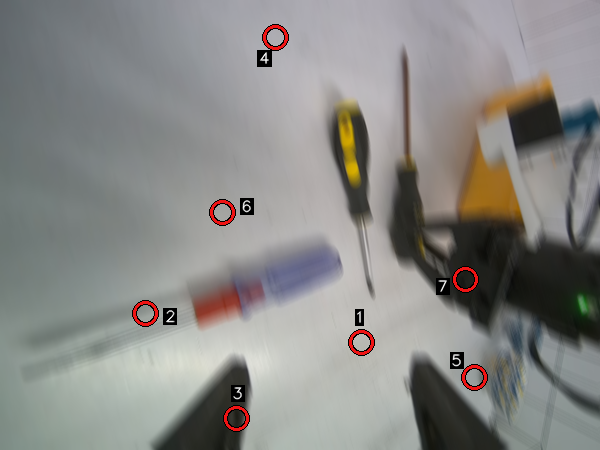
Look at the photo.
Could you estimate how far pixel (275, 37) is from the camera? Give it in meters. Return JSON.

{"value_m": 0.160}

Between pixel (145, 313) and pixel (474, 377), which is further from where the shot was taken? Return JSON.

{"value": "pixel (474, 377)"}

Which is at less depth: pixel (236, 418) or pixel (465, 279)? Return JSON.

{"value": "pixel (236, 418)"}

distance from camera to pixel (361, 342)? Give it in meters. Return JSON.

{"value_m": 0.247}

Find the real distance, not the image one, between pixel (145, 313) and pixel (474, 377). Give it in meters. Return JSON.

{"value_m": 0.598}

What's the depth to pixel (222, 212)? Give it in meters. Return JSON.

{"value_m": 0.153}

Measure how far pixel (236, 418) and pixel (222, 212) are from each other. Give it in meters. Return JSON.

{"value_m": 0.098}

